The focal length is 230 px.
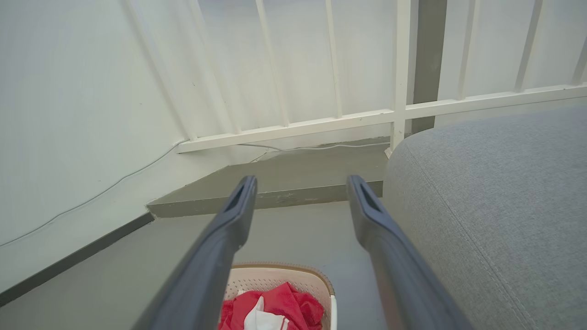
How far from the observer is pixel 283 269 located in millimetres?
450

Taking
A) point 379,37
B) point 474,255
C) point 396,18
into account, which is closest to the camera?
point 474,255

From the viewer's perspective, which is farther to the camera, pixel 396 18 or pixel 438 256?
pixel 396 18

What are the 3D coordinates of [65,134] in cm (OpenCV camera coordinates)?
(-69.5, -9.0, 65.3)

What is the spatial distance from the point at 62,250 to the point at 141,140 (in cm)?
45.9

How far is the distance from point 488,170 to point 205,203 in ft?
2.664

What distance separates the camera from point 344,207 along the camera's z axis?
739 mm

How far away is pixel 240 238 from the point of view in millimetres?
83

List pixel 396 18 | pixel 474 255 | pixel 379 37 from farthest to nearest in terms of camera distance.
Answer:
pixel 379 37, pixel 396 18, pixel 474 255

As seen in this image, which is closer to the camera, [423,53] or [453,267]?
[453,267]

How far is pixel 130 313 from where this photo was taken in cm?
56.5

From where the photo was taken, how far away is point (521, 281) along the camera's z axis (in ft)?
0.614

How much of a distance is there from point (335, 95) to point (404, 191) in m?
0.442

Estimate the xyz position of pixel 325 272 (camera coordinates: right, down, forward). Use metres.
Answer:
(0.080, 0.271, 0.558)

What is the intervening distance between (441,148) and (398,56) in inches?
16.01

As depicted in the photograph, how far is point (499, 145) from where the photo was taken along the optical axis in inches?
12.56

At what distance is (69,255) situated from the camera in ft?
2.447

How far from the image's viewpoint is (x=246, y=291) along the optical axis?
492 millimetres

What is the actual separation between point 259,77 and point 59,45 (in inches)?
24.13

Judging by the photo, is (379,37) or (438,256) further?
(379,37)

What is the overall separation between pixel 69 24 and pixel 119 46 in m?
0.126

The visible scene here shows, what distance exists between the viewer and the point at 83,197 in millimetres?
728

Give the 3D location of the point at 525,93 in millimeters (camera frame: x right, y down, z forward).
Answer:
(694, -213, 642)
